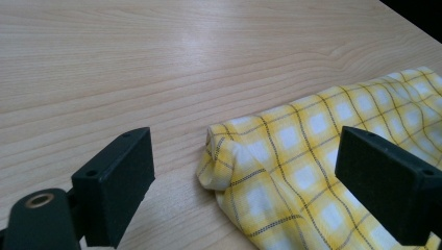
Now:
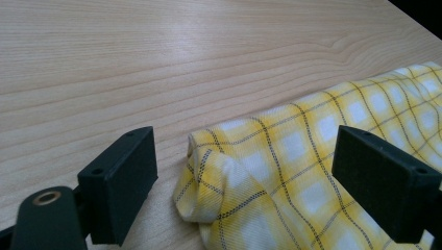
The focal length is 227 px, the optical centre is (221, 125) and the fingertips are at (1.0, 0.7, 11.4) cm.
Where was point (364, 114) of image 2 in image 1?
[350, 112]
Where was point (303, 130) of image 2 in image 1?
[297, 125]
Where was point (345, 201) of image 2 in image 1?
[331, 181]
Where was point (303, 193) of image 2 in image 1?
[296, 173]
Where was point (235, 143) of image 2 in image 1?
[242, 134]
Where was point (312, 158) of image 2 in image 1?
[303, 147]
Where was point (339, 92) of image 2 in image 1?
[328, 94]
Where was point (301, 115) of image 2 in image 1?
[295, 113]
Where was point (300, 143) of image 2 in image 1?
[294, 135]
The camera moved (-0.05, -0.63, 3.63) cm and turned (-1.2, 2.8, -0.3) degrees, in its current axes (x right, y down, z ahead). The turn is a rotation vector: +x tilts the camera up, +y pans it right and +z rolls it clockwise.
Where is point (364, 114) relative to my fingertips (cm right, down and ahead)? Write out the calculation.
Same point in image 1: (350, 112)
Lens distortion: small
Without the rotation = (350, 112) rotated by (1.2, -2.8, 0.3) degrees = (336, 108)
Parallax in x = 336 - 364 = -28 px
Pixels from centre = 336 - 221 = 115 px
Depth = (focal length * move right - pixels from centre * move ahead) / parallax = (227 * (-0.05) - 115 * 3.63) / (-28) = (-11.35 - 417.45) / (-28) = -428.8 / (-28) = 15.3 cm
Right of the camera = (x - centre x) * depth / focal length = (364 - 221) * 15.3 / 227 = 9.6 cm
Down from the camera = (y - centre y) * depth / focal length = (114 - 125) * 15.3 / 227 = -0.7 cm
Offset = (right, down, depth) - fingertips = (9.6, -0.7, 15.3) - (1.0, 0.7, 11.4) = (8.6, -1.4, 3.9) cm
Between the fingers? no
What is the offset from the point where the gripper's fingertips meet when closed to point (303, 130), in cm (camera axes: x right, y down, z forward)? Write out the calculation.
Same point in image 1: (297, 125)
Lens distortion: small
Without the rotation = (297, 125) rotated by (1.2, -2.8, 0.3) degrees = (285, 121)
Parallax in x = 285 - 303 = -18 px
Pixels from centre = 285 - 221 = 64 px
Depth = (focal length * move right - pixels from centre * move ahead) / parallax = (227 * (-0.05) - 64 * 3.63) / (-18) = (-11.35 - 232.32) / (-18) = -243.67 / (-18) = 13.5 cm
Right of the camera = (x - centre x) * depth / focal length = (303 - 221) * 13.5 / 227 = 4.9 cm
Down from the camera = (y - centre y) * depth / focal length = (130 - 125) * 13.5 / 227 = 0.3 cm
Offset = (right, down, depth) - fingertips = (4.9, 0.3, 13.5) - (1.0, 0.7, 11.4) = (3.9, -0.4, 2.1) cm
Between the fingers? no
